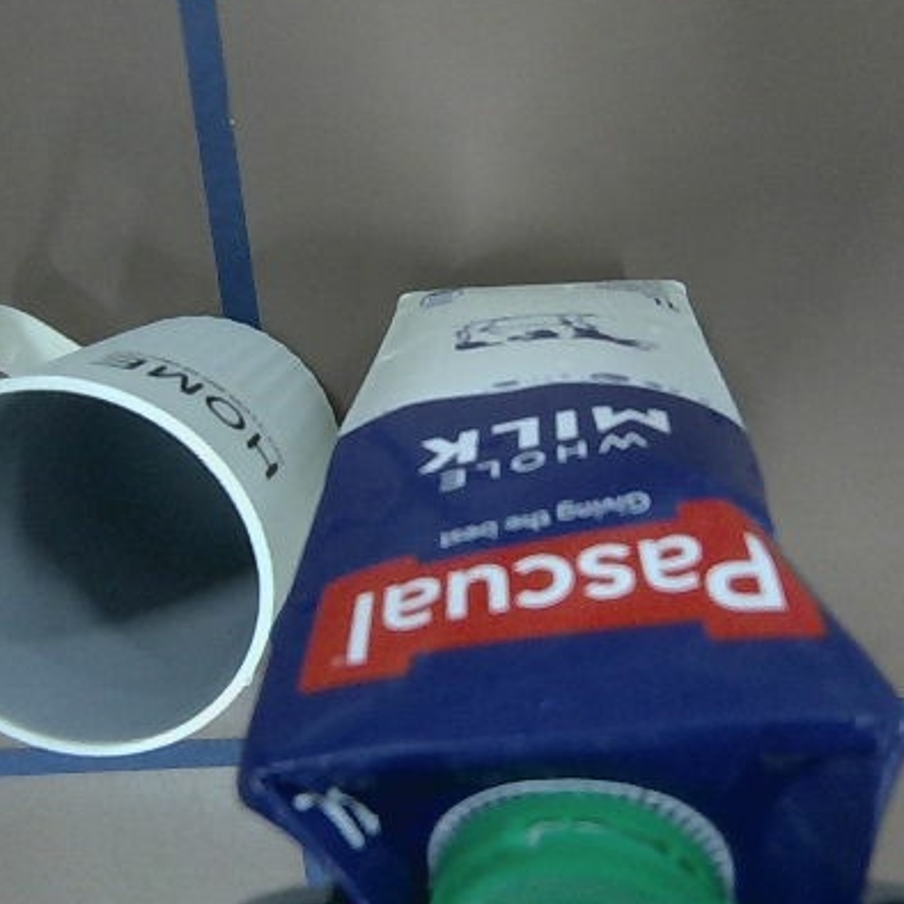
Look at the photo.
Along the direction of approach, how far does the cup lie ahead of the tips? The remaining forward travel before the fingers are even with the cup is 13.5 centimeters.
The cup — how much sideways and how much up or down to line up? To line the gripper up with the cup, it should move 11.8 centimeters left and 2.2 centimeters up.
